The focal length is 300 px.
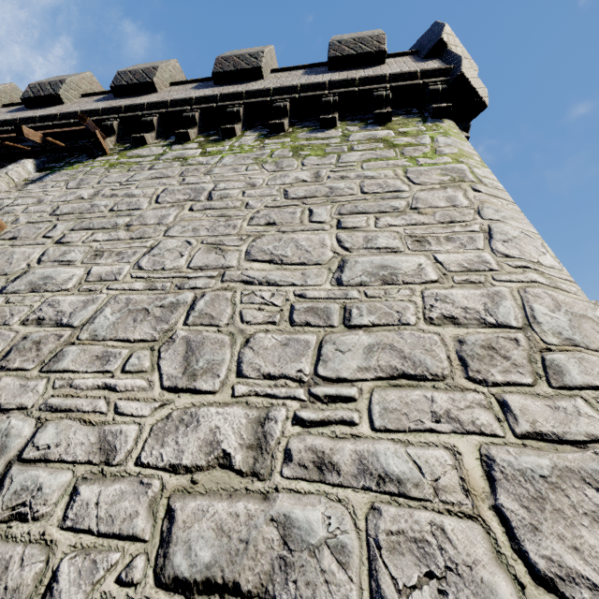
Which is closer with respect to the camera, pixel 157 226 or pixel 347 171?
pixel 157 226

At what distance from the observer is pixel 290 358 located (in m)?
2.10

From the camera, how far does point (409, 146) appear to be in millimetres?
4594

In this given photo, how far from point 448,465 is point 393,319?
100 cm

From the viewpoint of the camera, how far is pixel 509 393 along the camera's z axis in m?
1.75

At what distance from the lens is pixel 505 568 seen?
1.24 m

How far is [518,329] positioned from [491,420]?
29.3 inches

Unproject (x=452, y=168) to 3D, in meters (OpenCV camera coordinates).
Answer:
(1.98, -1.69, 3.88)

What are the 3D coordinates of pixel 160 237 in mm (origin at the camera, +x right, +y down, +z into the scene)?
(-1639, -734, 3531)

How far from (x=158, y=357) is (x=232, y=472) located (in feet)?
3.47

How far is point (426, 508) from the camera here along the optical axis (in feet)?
4.65

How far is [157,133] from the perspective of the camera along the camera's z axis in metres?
6.70

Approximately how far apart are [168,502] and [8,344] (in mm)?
2143

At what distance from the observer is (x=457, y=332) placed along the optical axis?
6.87 ft

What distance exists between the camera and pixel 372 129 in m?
5.36

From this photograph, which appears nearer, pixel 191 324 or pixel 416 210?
pixel 191 324

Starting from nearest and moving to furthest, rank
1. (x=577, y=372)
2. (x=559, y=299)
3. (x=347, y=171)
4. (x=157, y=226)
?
1. (x=577, y=372)
2. (x=559, y=299)
3. (x=157, y=226)
4. (x=347, y=171)

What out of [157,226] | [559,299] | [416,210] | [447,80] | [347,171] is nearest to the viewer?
[559,299]

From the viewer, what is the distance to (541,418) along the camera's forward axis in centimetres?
163

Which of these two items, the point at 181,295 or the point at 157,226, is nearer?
the point at 181,295

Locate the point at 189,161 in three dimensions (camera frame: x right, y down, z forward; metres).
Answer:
(-1.95, -2.45, 5.31)

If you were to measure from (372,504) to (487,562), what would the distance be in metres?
0.49

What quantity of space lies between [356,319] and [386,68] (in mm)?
7044
